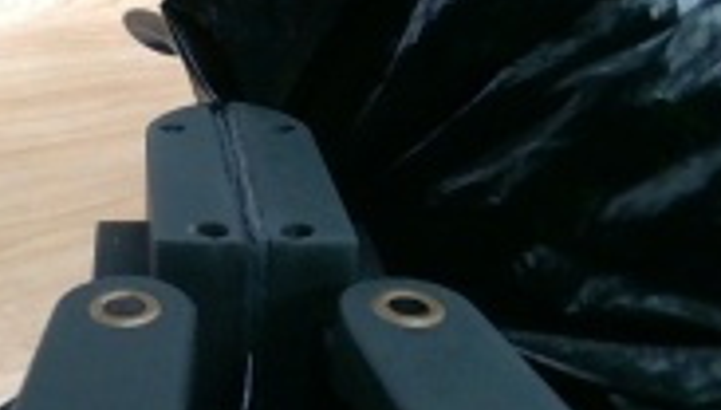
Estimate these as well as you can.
As the crow flies, the surface at (332,293) to the surface at (675,313) is 39 mm.
The surface at (474,108) sits 109 mm from the camera.
The scene depth at the surface at (675,313) is 101 mm.
